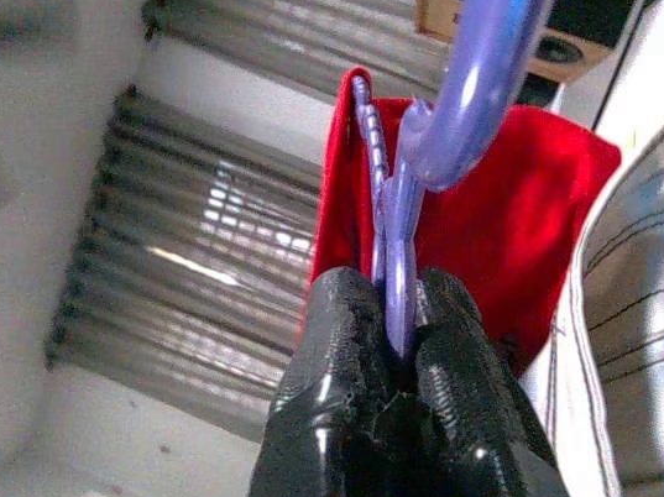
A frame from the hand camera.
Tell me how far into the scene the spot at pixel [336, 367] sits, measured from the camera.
It's roughly 63 mm from the lens.
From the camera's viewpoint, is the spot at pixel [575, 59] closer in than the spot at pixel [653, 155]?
no
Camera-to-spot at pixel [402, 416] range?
The depth is 61 mm.
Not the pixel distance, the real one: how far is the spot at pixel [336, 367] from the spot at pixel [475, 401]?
I'd say 17 mm.
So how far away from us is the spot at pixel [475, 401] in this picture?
It's 60 mm away.
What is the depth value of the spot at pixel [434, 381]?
Approximately 64 mm.
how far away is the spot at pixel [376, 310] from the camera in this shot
Somewhere near 76 mm.
